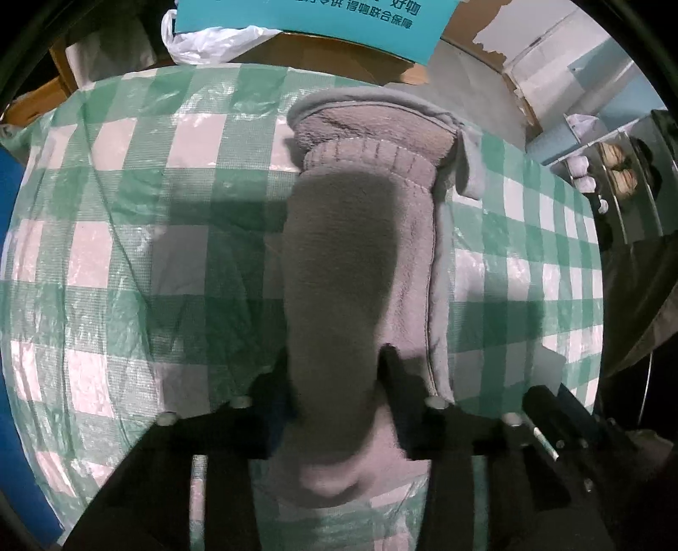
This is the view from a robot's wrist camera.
How far is it from the grey fleece mitten located at (360,254) over to the green-and-white checked plastic tablecloth located at (126,263)?

0.115 m

The grey fleece mitten located at (360,254) — depth?

0.096 m

Identify the one closer to the camera: the spot at (467,390) or the green-and-white checked plastic tablecloth located at (126,263).

the green-and-white checked plastic tablecloth located at (126,263)

depth from camera for the spot at (267,265)

0.125 m

Need depth of the spot at (185,168) from the camera.

0.110 m

Measure the straight-line distance from the spot at (185,168) to the spot at (467,390).

0.225 m

